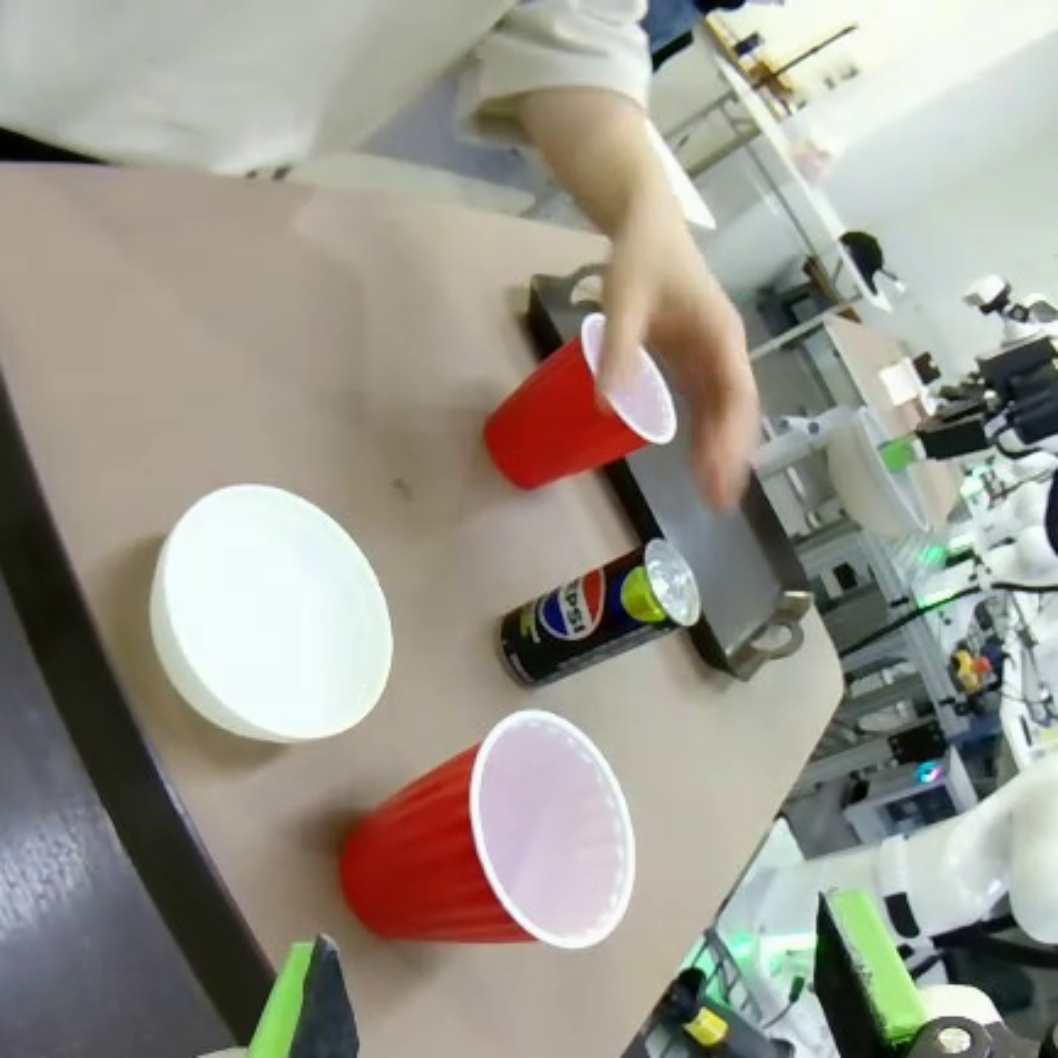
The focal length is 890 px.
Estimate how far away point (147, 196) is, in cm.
44.0
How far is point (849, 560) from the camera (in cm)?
254.2
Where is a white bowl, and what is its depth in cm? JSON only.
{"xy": [272, 629], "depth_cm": 34.7}
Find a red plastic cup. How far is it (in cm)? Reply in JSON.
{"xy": [463, 844], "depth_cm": 32.3}
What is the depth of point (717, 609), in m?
0.777
